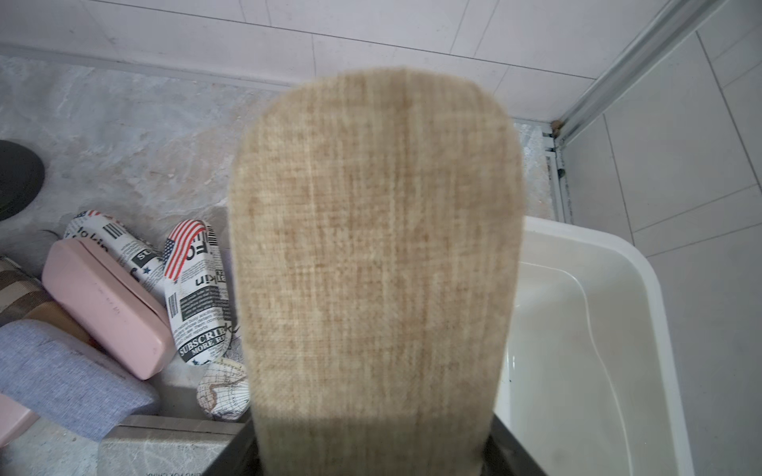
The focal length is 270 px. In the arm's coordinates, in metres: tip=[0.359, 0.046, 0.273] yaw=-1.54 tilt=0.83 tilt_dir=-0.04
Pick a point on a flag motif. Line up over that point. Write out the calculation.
Flag motif: pixel (189, 229)
Going straight down, the gripper lands at: (371, 404)
Error right in the image ≈ -0.200 m
Error up in the image ≈ 0.148 m
Image right, in the arm's axes = (cos(yaw), sin(yaw)) = (cos(-1.54), sin(-1.54)) = (0.031, -1.000)
Image up, in the arm's axes = (-sin(yaw), cos(yaw)) = (1.000, 0.031)
Move = error right * image right + error up * image up = -0.200 * (0.031, -1.000) + 0.148 * (1.000, 0.031) = (0.142, 0.205) m
Goal = tip + move = (0.359, 0.046) + (0.142, 0.205) = (0.501, 0.251) m
Length of the move = sqrt(0.142^2 + 0.205^2) = 0.249 m
Already lined up (within 0.02 m)? 0.249 >= 0.02, so no
